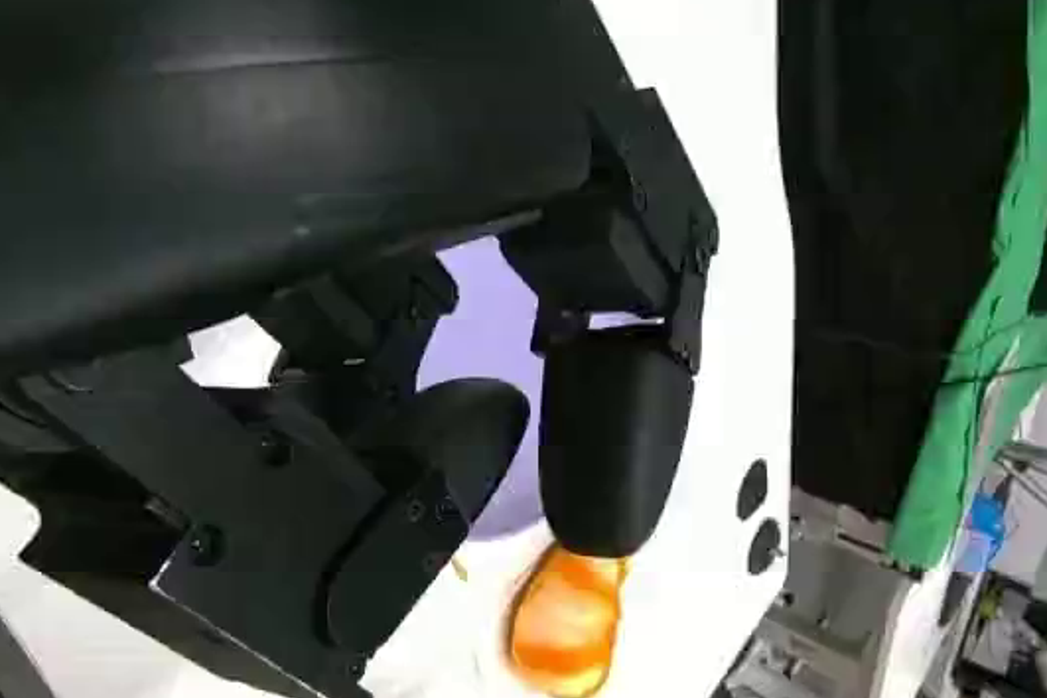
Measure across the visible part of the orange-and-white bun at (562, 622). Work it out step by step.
Real size ≈ 6.3 cm
Opposite edges: (510, 612), (616, 634)
Size in pixels = √((616 − 510)² + (634 − 612)²) = 108 px
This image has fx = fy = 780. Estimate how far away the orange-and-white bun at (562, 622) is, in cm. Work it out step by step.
Distance = focal length × real size ÷ size in pixels = 780 × 6.3 ÷ 108 = 45.5 cm
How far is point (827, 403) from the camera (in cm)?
99.6
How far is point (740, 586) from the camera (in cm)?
70.8
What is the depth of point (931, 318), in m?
0.881
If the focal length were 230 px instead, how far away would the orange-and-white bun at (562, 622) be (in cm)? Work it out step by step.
Distance = focal length × real size ÷ size in pixels = 230 × 6.3 ÷ 108 = 13.4 cm
